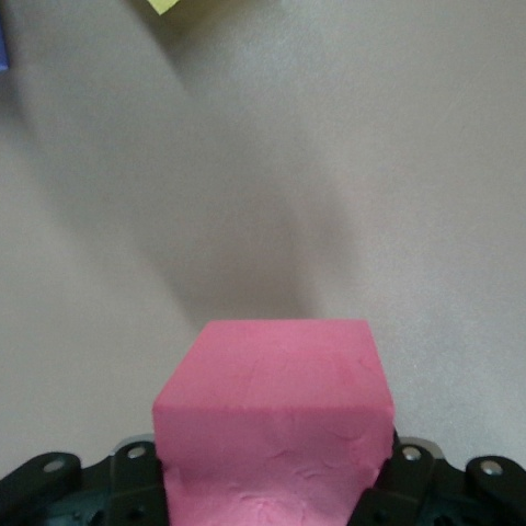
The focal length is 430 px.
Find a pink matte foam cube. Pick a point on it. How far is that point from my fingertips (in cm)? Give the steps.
Where the fingertips would meet: at (284, 428), depth ≈ 16.4 cm
Pink matte foam cube: at (272, 415), depth ≈ 10.6 cm
Ahead = object depth - fingertip depth = 10.6 - 16.4 = -5.8 cm
Right of the fingertips ≈ 0.1 cm
Down from the fingertips ≈ -2.5 cm
Straight-line distance = sqrt(ahead^2 + right^2 + down^2) = sqrt((-5.8)^2 + 0.1^2 + (-2.5)^2) = 6.3 cm
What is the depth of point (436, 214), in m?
0.219
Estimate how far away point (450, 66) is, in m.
0.207
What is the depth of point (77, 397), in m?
0.240
